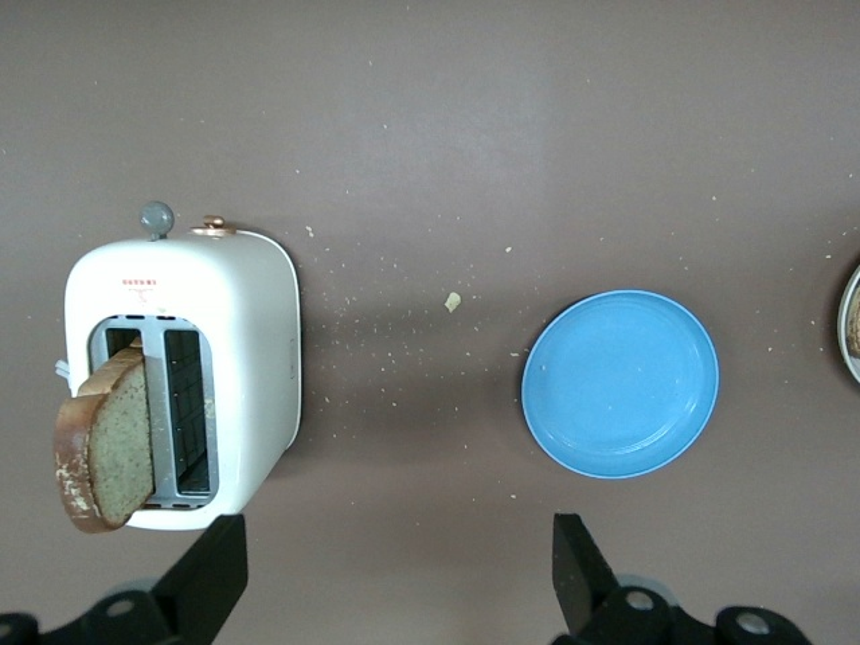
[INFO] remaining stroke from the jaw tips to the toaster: 23.9 centimeters
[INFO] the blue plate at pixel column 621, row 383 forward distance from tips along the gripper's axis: 37.4 centimeters
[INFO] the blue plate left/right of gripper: Right
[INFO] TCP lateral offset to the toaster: Left: 12.6 centimeters
